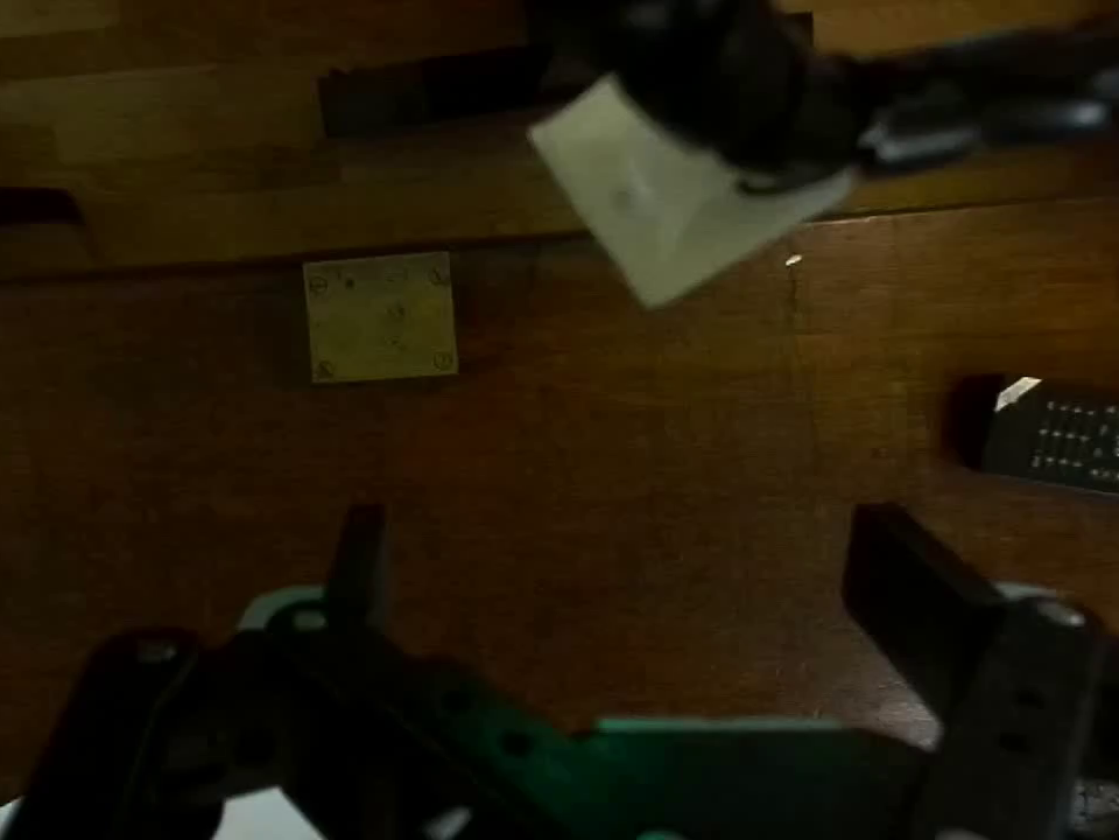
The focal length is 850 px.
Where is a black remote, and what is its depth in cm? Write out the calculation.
Pixel: (1051, 433)
Opposite edges: (1074, 488), (1093, 390)
Size in the image = √((1093 - 1074)² + (488 - 390)²) = 100 px
Real size ≈ 5.3 cm
Depth = focal length × real size / size in the image = 850 × 5.3 / 100 = 45.0 cm
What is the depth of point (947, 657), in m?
0.13
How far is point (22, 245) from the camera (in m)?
1.13
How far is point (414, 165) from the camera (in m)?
1.19
